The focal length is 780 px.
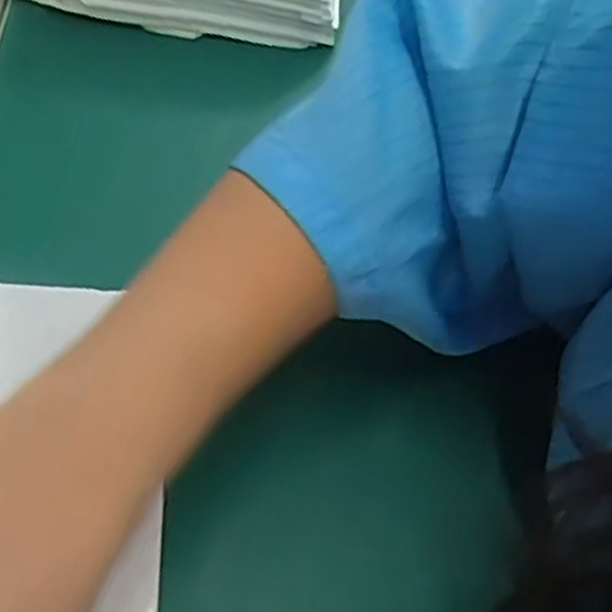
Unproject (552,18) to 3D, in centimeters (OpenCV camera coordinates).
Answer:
(7.4, -8.7, 25.3)

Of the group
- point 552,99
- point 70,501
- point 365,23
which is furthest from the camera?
point 365,23

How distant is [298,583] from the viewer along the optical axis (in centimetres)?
32.5

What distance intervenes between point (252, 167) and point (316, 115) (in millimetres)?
26

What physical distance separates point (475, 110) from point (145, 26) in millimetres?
258

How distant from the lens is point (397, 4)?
0.920 ft

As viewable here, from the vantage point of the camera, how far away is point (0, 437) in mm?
207

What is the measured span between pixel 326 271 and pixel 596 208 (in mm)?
82

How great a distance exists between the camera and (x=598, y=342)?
0.27m

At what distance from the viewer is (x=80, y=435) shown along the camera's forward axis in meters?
0.21

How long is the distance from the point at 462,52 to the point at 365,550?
198 mm

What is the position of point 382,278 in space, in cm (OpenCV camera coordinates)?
(2.4, -0.9, 26.4)

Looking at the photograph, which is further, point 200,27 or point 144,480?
point 200,27

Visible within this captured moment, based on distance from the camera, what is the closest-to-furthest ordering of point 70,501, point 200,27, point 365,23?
1. point 70,501
2. point 365,23
3. point 200,27

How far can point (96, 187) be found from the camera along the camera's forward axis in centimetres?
44.0

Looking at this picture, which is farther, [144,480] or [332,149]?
[332,149]

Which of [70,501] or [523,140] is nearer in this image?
[70,501]

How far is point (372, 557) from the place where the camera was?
328 millimetres

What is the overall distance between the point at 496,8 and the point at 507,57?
0.03 m

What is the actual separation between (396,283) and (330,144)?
52mm

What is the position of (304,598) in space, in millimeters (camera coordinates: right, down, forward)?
(-1, 123, 322)

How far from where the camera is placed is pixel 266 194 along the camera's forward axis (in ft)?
0.81

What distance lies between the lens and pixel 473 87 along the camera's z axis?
0.26 metres
